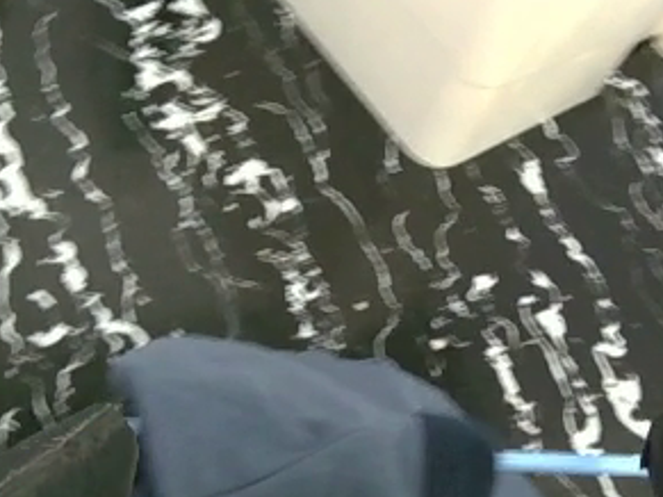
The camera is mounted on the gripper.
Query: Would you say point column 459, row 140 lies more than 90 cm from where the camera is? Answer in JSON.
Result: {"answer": false}
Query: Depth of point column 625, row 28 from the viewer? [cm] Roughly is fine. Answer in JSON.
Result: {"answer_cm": 57}
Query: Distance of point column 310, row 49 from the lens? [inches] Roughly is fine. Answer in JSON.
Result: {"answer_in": 23}
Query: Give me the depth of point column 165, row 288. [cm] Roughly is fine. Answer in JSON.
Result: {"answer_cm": 47}
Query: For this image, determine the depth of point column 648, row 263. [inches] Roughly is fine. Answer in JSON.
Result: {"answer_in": 23}
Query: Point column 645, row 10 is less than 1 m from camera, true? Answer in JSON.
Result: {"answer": true}
